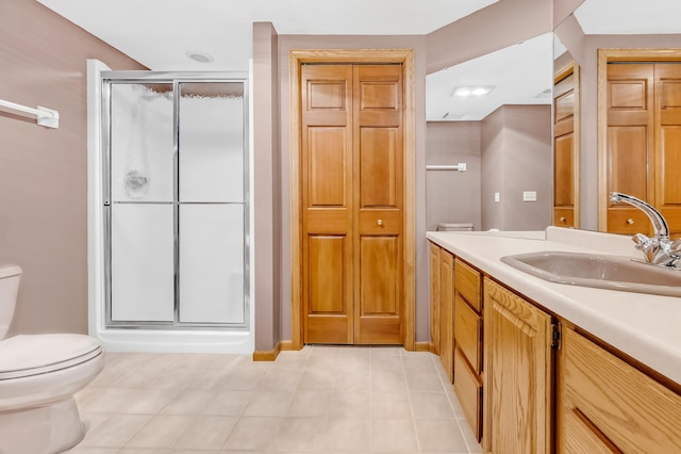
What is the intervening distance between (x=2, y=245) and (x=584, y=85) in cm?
309

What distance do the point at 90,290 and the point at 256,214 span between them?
135 cm

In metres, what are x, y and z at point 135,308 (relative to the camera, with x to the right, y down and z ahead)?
(-1.58, 0.63, 2.72)

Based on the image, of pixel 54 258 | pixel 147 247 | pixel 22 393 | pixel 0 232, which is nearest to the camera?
pixel 22 393

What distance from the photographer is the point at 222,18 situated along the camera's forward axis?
7.75 ft

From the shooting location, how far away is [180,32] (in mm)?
2535

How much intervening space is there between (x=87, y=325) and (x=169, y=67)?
225cm

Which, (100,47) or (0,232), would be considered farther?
(100,47)

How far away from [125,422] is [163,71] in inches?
89.1

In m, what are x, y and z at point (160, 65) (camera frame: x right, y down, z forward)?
(-1.59, -1.42, 3.11)

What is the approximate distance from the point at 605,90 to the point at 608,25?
0.26 meters

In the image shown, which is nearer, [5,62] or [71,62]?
[5,62]

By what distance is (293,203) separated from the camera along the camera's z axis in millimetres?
2611

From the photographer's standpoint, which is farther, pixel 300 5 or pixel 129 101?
pixel 129 101

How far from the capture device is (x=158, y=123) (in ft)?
8.80

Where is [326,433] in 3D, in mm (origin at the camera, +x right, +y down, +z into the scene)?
(-67, 965, 1654)

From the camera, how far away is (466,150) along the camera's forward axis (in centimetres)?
257

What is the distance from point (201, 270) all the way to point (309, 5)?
1.99 metres

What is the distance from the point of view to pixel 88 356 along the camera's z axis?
5.09ft

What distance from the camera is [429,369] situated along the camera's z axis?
2307 mm

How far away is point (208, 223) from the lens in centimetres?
270

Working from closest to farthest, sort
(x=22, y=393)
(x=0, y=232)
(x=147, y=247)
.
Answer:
(x=22, y=393), (x=0, y=232), (x=147, y=247)

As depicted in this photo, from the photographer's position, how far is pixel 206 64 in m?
3.12
